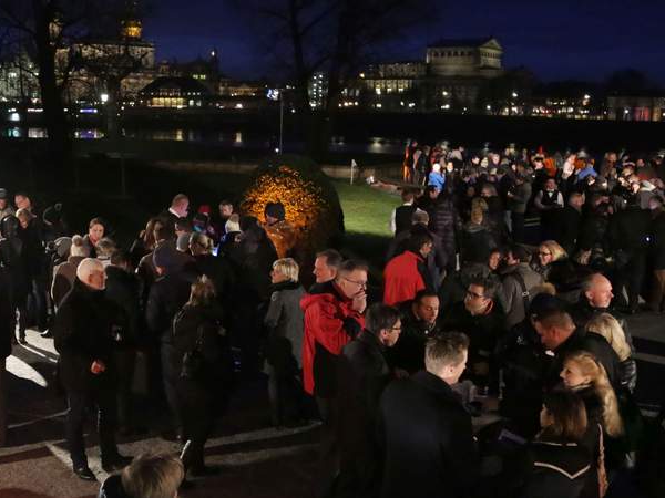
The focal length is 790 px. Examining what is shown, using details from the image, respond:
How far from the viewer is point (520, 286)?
22.6 feet

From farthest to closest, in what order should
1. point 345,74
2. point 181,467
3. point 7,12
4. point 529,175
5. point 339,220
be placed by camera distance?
point 345,74 → point 7,12 → point 529,175 → point 339,220 → point 181,467

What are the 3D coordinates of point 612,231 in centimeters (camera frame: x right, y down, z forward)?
(383, -24, 1068)

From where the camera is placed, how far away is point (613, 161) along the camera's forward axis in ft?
62.1

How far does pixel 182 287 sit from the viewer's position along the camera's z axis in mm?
6794

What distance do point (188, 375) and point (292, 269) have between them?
4.68 feet

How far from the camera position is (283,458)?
643 cm

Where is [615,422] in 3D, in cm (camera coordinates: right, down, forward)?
(153, 94, 423)

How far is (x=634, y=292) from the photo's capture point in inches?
434

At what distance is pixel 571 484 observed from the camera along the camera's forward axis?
3549 millimetres

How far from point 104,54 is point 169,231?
18.1 meters

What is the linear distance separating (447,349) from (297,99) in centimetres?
3586

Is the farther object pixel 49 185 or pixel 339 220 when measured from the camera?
pixel 49 185

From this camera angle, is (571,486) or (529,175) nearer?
(571,486)

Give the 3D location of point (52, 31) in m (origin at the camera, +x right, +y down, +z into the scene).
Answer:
(-8.76, -6.82, 24.76)

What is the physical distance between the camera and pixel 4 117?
1365 inches

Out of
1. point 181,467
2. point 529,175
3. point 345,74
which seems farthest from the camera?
point 345,74

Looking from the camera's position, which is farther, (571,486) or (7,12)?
(7,12)

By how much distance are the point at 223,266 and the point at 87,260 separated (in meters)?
2.15

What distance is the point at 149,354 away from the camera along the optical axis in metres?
7.52

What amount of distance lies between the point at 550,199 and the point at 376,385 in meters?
10.6

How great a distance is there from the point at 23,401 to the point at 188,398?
270cm

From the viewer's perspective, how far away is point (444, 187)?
16.1 meters
